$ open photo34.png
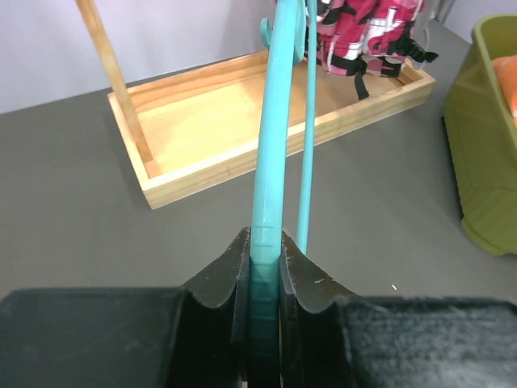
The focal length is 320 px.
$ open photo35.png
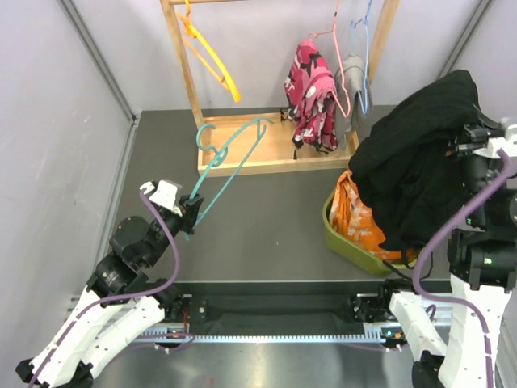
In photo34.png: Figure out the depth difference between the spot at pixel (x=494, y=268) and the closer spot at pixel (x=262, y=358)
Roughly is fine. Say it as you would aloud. thirty-four centimetres
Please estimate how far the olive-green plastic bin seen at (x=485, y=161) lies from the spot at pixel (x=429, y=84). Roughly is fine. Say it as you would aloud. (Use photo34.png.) twenty-four centimetres
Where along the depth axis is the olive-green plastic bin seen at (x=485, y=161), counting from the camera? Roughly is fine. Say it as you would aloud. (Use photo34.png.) forty-two centimetres
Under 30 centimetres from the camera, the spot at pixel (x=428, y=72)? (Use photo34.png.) no
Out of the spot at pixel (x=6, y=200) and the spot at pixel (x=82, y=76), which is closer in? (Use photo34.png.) the spot at pixel (x=6, y=200)
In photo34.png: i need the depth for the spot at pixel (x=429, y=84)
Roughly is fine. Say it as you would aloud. sixty centimetres
